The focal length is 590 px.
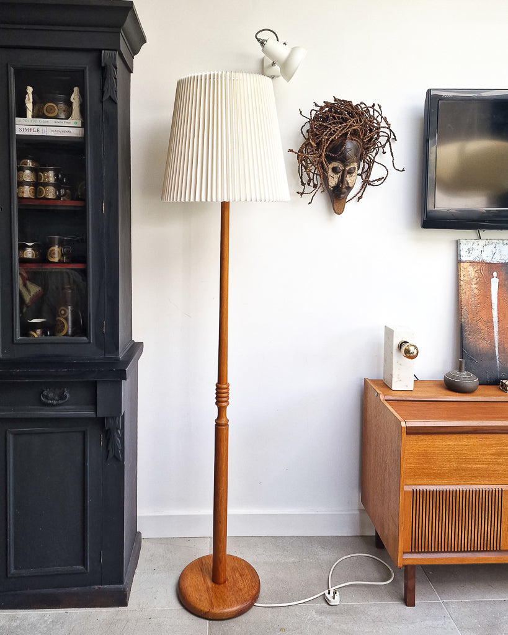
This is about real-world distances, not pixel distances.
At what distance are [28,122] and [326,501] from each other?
6.08ft

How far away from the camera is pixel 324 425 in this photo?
2479 millimetres

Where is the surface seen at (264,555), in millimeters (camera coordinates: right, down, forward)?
(42, 944, 2328)

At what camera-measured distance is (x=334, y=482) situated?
250 centimetres

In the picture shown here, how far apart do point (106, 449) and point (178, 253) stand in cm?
81

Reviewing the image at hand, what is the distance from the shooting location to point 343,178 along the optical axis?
2.26 m

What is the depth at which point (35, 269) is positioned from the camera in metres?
1.94

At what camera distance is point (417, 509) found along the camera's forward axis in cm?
198

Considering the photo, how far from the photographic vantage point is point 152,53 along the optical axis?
224cm

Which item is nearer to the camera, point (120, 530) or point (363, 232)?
point (120, 530)

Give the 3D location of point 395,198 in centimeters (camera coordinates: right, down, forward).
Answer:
(57, -48, 238)

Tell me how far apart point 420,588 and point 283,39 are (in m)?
2.13

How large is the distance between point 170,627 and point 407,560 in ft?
2.67

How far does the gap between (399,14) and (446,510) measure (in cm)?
186

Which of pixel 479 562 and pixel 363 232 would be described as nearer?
pixel 479 562

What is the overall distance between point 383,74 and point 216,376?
1.37 m

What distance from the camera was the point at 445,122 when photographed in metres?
2.25

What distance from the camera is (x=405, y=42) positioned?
231cm

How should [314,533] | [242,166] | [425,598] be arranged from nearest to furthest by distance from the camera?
[242,166] < [425,598] < [314,533]

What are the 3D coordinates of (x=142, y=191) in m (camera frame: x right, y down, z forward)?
(-0.44, -0.49, 2.30)

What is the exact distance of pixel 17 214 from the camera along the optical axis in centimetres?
190

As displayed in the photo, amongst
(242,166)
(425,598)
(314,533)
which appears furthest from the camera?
(314,533)
